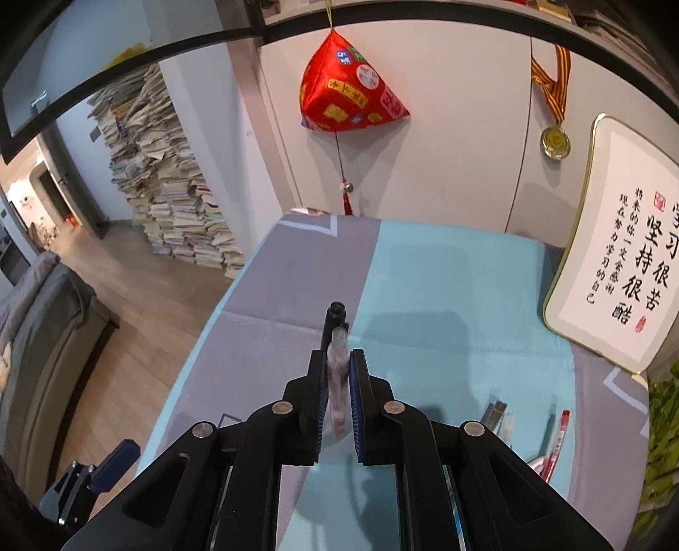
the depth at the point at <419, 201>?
roughly 54.2 centimetres

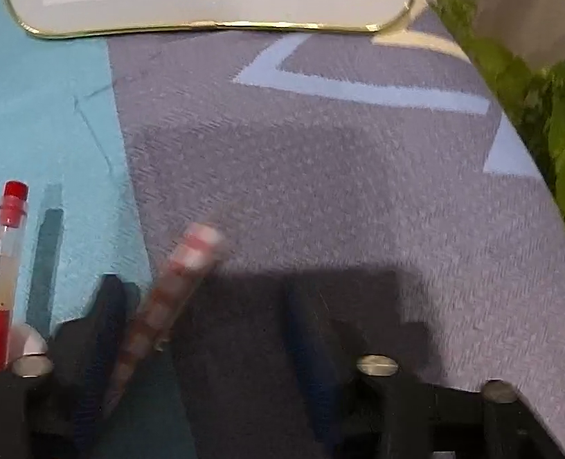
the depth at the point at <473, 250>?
roughly 14.0 centimetres

